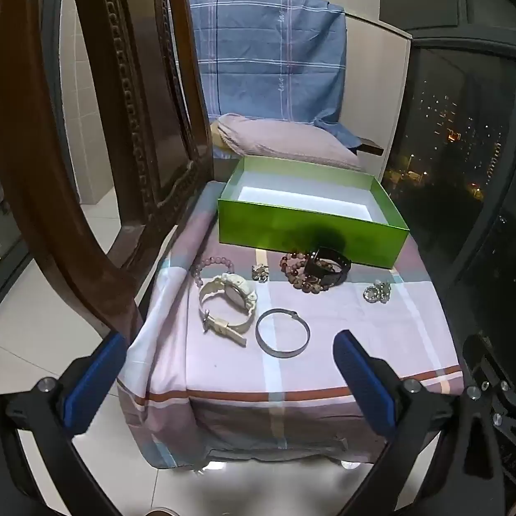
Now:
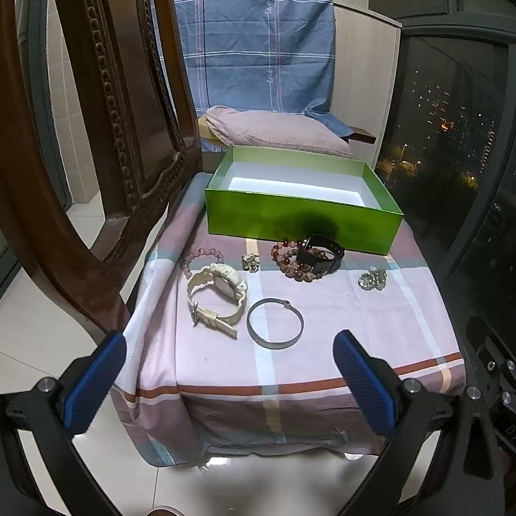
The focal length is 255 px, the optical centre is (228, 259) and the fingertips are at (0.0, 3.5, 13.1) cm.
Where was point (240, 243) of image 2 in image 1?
[250, 253]
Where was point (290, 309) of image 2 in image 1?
[298, 319]
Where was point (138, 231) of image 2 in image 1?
[153, 238]
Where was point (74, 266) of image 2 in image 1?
[90, 269]
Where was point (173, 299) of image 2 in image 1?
[184, 306]
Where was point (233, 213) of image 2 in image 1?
[244, 223]
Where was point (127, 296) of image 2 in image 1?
[139, 301]
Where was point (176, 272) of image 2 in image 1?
[188, 280]
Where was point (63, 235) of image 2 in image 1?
[81, 238]
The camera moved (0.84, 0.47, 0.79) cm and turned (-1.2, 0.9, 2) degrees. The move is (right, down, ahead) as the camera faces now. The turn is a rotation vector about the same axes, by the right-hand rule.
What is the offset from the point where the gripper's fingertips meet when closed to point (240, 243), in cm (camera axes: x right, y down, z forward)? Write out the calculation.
Match in image 1: (250, 253)
Lens distortion: small
Corrected for the turn = (250, 253) rotated by (1.2, -0.9, -2) degrees = (246, 247)
Disparity in x = 246 - 240 = 6 px, too small to triangulate
Estimated depth ≈ 35.0 cm
Right of the camera = (x - centre x) · depth / focal length = (240 - 228) · 35.0 / 255 = 1.6 cm
Down from the camera = (y - centre y) · depth / focal length = (243 - 259) · 35.0 / 255 = -2.2 cm
From the fingertips = (right, down, depth) - fingertips = (1.6, -2.2, 35.0) - (0.0, 3.5, 13.1) = (1.6, -5.7, 21.9) cm
Would the fingertips close on that exact spot? no
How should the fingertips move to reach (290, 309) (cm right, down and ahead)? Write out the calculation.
Match in image 1: (298, 319)
Lens distortion: small
Corrected for the turn = (298, 319) rotated by (1.2, -0.9, -2) degrees = (295, 311)
Disparity in x = 295 - 290 = 5 px, too small to triangulate
Estimated depth ≈ 26.5 cm
Right of the camera ≈ 6.7 cm
Down from the camera ≈ 5.4 cm
From the fingertips = (right, down, depth) - fingertips = (6.7, 5.4, 26.5) - (0.0, 3.5, 13.1) = (6.7, 1.9, 13.4) cm
Would the fingertips close on that exact spot? no
